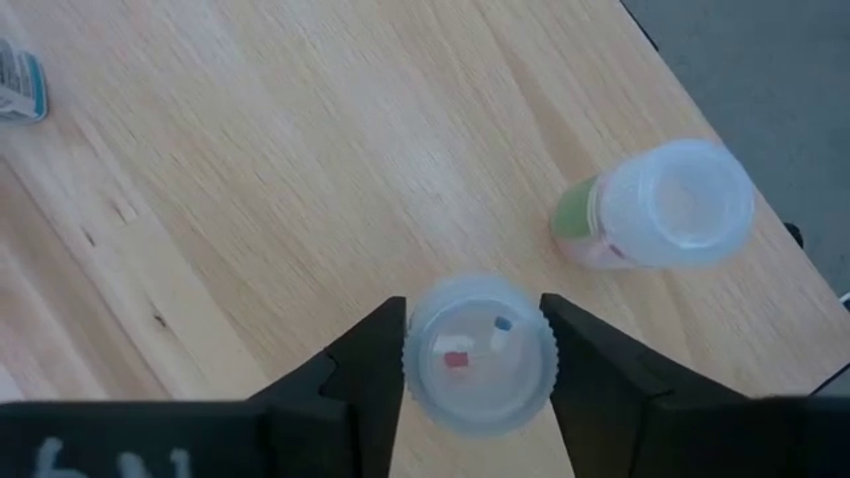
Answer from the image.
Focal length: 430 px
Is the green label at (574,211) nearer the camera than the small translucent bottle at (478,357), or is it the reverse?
Comparing the green label at (574,211) and the small translucent bottle at (478,357), the smaller distance from the camera belongs to the small translucent bottle.

